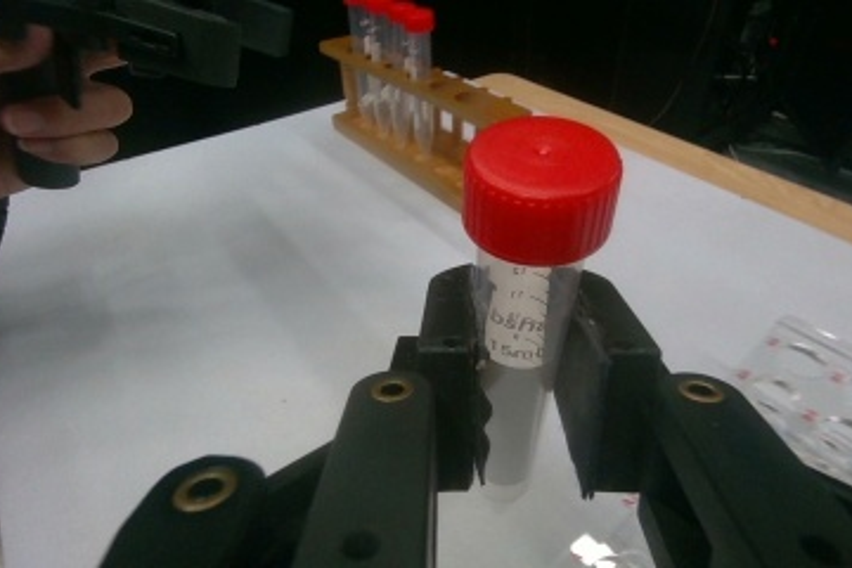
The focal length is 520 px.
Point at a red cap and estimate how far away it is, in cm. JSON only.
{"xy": [545, 166], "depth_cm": 6.0}
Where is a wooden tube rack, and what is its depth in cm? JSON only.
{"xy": [465, 102], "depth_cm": 37.1}
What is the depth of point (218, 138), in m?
0.511
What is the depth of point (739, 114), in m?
1.755
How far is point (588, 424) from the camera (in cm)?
7.9
